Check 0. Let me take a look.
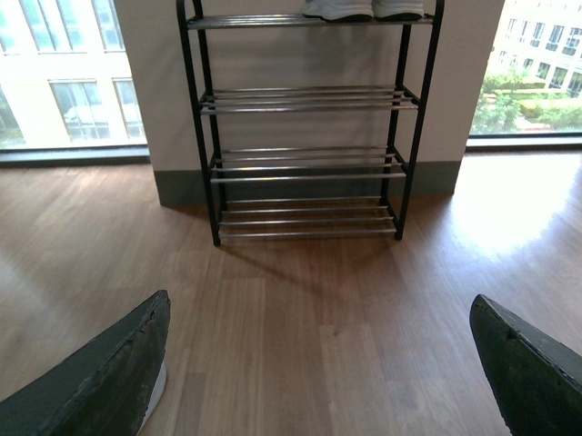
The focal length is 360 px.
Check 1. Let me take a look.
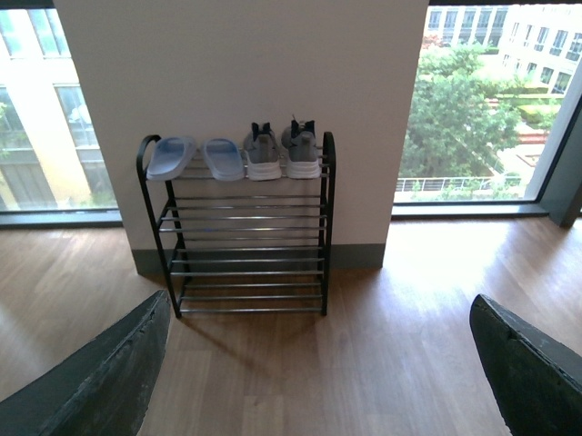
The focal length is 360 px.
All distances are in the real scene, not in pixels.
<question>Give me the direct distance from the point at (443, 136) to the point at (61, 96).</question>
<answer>153.2 cm.</answer>
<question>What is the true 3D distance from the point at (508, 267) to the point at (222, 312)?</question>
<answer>105.5 cm.</answer>
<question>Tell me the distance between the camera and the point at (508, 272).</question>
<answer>132.1 cm.</answer>
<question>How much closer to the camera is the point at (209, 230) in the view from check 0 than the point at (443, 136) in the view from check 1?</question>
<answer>52.1 cm.</answer>
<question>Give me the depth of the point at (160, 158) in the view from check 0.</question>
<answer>108.9 cm.</answer>
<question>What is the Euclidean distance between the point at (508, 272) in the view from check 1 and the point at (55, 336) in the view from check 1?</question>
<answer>152.8 cm.</answer>
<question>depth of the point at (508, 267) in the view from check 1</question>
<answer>134.2 cm.</answer>
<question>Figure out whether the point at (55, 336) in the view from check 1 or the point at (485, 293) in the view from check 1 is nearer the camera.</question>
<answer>The point at (55, 336) in the view from check 1.</answer>
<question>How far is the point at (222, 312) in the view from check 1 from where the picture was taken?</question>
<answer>112.1 cm.</answer>
